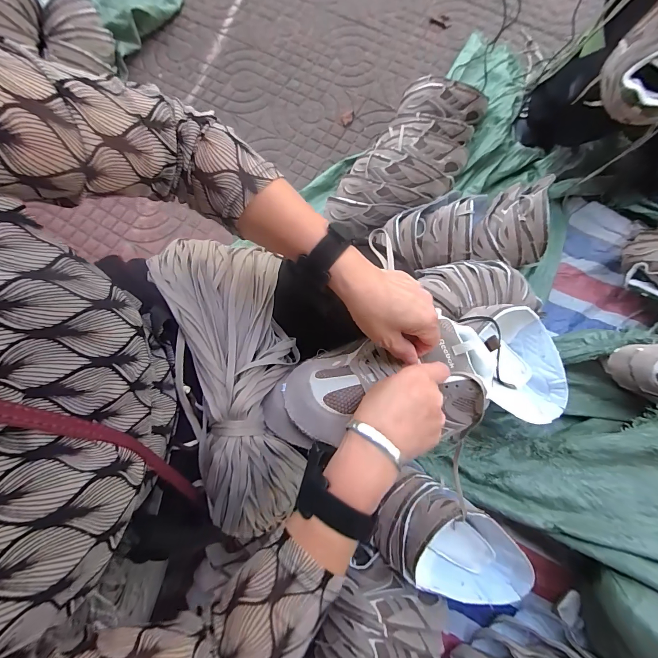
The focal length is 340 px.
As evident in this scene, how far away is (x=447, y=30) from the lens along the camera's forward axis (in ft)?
3.56

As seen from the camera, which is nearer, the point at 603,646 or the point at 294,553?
the point at 294,553

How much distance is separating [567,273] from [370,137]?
678 millimetres

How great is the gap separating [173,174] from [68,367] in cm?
17.1

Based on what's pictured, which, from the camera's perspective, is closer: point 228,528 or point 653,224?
point 228,528

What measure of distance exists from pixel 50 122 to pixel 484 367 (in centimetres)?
43.7

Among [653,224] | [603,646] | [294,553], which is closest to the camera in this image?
[294,553]

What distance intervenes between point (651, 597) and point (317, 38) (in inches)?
61.90

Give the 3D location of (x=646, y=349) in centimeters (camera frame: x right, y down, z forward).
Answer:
(63.3, 4.2, 66.9)

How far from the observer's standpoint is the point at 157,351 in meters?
0.33

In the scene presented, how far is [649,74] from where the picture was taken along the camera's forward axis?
0.59 metres

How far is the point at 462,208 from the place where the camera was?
0.77 m

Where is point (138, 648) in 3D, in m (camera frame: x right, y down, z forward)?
(-0.120, 0.201, 0.212)

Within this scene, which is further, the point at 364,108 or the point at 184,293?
the point at 364,108

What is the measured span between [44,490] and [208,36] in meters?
1.44

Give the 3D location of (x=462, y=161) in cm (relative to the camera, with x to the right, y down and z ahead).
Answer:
(35.5, -44.5, 89.4)

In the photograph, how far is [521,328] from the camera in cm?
65.7

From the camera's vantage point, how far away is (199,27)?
113.1 cm

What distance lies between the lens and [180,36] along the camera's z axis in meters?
1.12

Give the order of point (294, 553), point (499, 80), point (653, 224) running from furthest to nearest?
point (499, 80) → point (653, 224) → point (294, 553)

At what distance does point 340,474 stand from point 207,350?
19.0 cm

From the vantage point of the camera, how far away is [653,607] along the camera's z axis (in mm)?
537

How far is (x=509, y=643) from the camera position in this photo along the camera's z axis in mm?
669
